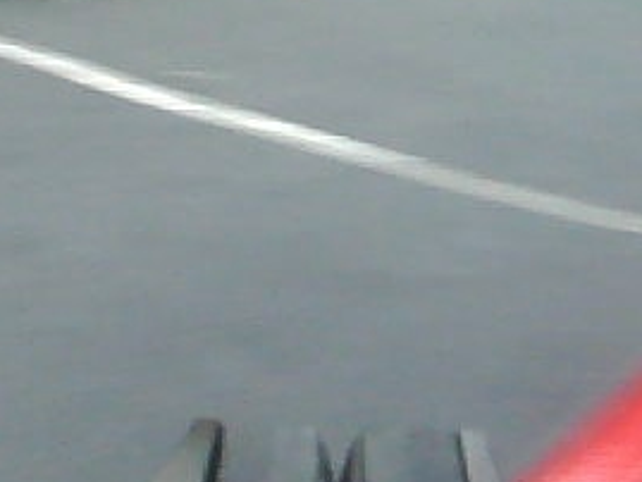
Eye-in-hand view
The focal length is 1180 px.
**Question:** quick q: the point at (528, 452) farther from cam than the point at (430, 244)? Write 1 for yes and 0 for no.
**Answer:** 0

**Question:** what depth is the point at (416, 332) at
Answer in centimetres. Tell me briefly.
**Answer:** Its depth is about 47.1 cm.

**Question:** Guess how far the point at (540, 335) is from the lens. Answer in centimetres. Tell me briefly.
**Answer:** About 47.3 cm from the camera.

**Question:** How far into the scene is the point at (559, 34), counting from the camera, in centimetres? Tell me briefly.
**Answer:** Around 105.7 cm.

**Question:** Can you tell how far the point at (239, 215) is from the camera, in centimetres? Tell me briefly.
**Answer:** The depth is 59.2 cm.

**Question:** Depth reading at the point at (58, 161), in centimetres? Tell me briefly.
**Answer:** Approximately 66.9 cm.

